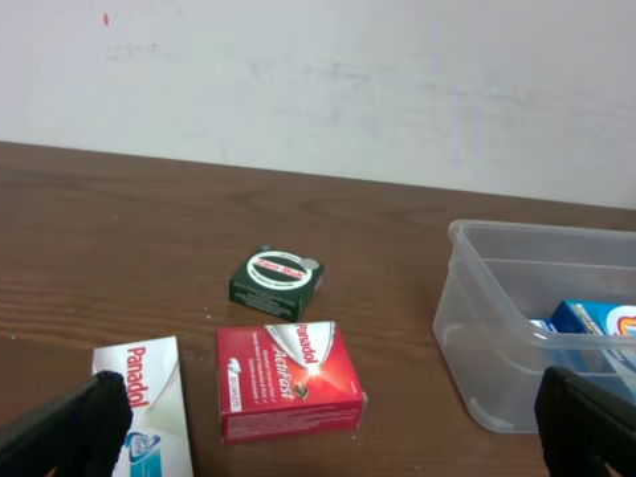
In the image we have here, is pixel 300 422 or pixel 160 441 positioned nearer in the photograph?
pixel 160 441

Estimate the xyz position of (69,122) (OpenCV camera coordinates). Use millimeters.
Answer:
(-328, -153, 568)

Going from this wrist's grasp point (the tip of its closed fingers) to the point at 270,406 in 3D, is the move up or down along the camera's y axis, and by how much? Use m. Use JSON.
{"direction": "down", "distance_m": 0.064}

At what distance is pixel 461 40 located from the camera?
53.5 centimetres

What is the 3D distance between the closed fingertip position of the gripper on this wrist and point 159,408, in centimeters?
18.2

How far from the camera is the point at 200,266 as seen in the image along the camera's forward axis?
404 millimetres

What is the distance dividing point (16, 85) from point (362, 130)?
44.6 centimetres

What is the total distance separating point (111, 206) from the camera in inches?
18.75

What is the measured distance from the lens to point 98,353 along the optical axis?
0.272 m

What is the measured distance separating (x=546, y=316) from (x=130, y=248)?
0.396m

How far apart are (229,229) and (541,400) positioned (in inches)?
15.81

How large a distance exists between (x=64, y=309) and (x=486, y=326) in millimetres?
313

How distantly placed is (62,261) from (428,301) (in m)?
0.335

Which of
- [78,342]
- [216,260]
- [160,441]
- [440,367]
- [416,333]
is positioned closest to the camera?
[160,441]

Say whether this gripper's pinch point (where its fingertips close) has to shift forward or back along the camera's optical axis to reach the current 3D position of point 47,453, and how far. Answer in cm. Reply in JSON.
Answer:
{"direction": "back", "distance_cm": 2.5}

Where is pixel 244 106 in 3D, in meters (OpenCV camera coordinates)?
(-0.097, -0.173, 0.567)

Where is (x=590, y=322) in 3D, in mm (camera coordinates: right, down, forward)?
(224, 69, 349)

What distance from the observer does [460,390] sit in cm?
31.5

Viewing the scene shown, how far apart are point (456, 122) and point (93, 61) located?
1.561 ft

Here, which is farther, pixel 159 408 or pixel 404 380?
pixel 404 380

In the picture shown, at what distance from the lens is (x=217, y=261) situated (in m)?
0.413

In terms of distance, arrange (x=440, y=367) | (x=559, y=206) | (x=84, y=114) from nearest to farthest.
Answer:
(x=440, y=367), (x=84, y=114), (x=559, y=206)

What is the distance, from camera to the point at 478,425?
294 mm

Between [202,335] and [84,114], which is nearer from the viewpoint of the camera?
[202,335]

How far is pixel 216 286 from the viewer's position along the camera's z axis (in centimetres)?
38.2

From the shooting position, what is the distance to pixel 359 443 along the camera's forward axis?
271 mm

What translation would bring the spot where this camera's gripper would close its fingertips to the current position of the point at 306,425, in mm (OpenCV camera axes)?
(-7, 82, 171)
